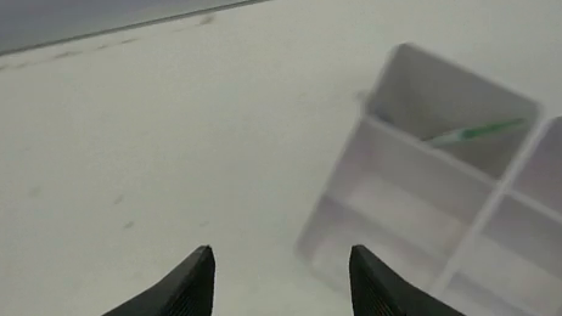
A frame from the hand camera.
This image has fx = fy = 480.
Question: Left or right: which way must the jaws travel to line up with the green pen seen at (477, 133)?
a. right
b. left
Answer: a. right

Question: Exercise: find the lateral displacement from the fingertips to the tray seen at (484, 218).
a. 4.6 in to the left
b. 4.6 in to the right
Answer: b. 4.6 in to the right

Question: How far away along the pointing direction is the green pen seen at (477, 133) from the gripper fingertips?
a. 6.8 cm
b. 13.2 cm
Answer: b. 13.2 cm

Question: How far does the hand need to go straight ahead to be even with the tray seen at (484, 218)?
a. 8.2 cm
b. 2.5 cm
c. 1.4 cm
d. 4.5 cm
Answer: a. 8.2 cm

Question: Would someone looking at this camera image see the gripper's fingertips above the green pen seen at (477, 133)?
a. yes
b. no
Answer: b. no

